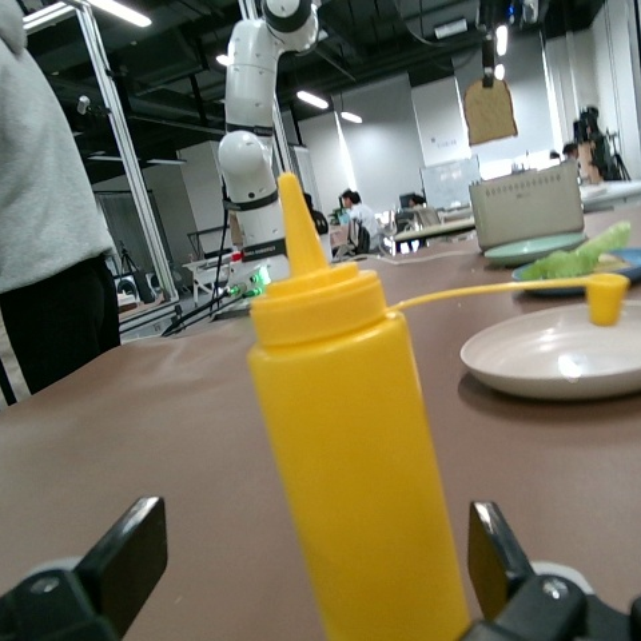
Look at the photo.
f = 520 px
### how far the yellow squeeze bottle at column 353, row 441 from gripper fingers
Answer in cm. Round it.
roughly 4 cm

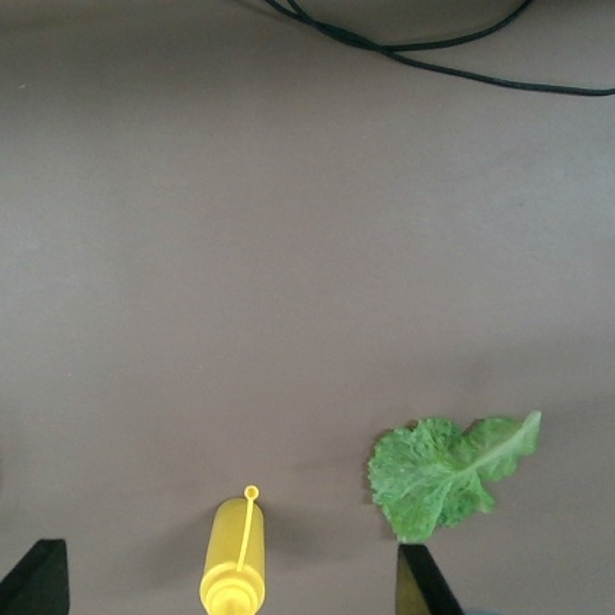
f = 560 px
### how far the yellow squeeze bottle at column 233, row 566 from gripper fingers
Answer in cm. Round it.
roughly 27 cm

